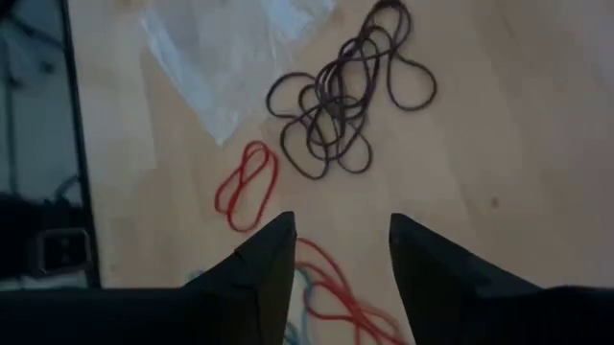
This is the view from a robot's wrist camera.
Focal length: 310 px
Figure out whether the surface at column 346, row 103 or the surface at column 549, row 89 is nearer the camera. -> surface at column 549, row 89
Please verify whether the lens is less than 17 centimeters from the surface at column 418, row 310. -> Yes.
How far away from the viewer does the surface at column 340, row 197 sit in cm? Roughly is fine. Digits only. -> 23
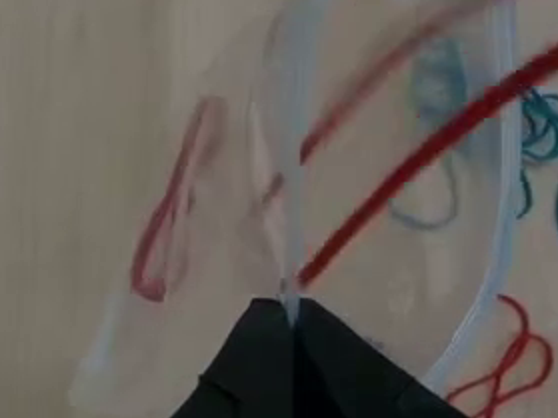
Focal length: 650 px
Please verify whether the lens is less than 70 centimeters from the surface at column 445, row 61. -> Yes.
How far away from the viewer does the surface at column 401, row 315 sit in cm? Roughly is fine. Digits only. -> 32
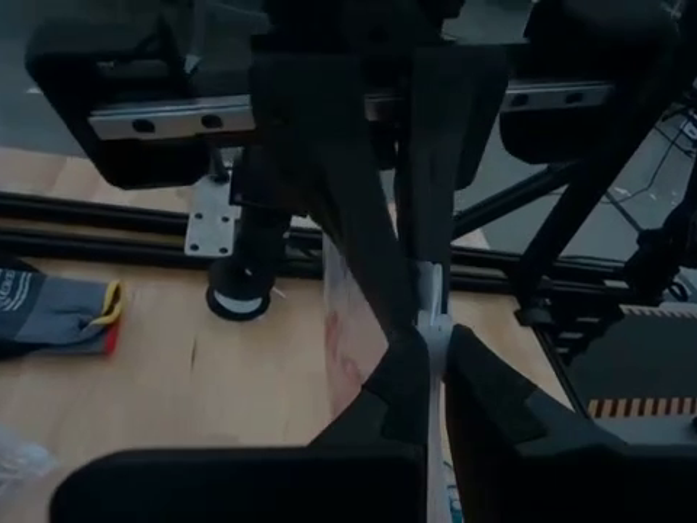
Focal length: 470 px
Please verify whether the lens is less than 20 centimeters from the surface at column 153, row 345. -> No.
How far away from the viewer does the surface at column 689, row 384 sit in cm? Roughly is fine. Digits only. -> 161
